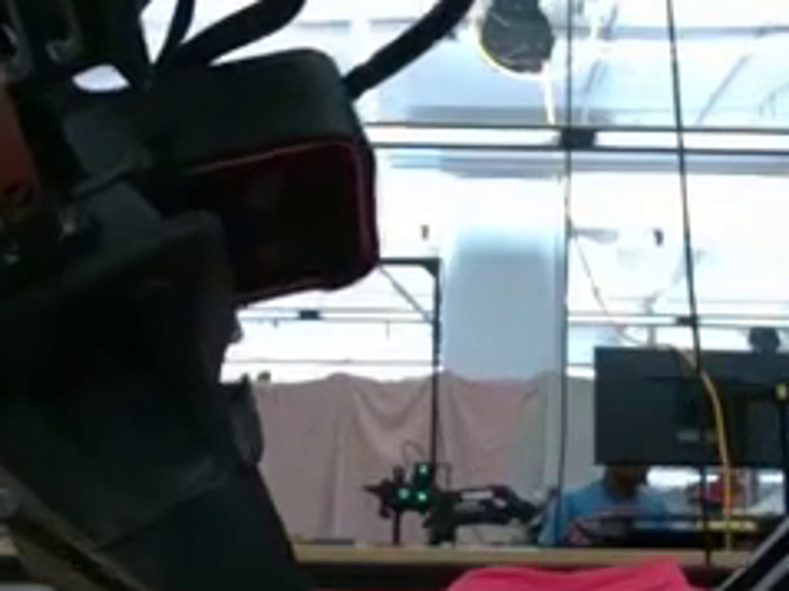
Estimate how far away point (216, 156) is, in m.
0.22
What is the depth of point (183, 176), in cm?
22.6
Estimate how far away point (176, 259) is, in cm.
19.0
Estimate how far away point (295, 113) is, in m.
0.23
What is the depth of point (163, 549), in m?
0.18
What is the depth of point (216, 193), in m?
0.23
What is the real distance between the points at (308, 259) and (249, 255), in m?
0.01
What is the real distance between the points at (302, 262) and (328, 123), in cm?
4.0
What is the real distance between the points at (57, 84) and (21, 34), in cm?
1.1
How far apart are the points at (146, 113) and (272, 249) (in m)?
0.04
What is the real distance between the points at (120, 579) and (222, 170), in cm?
8.8
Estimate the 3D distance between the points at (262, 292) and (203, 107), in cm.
4.8
